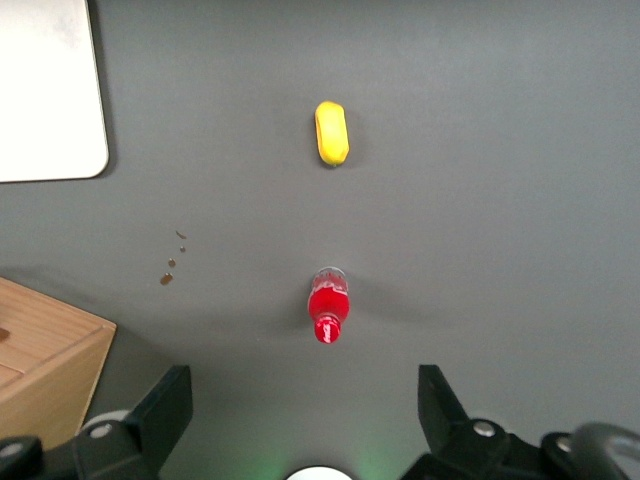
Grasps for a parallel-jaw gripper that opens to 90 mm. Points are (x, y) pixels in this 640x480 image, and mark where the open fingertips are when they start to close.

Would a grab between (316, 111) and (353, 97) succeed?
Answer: No

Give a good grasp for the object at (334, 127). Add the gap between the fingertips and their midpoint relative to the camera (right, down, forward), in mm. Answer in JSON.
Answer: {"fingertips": [[310, 137], [353, 132]], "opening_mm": 61, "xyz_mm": [10, -147, 538]}

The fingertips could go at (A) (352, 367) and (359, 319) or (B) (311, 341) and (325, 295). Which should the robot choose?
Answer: B

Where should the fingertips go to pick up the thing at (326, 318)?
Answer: [[306, 320], [349, 321]]

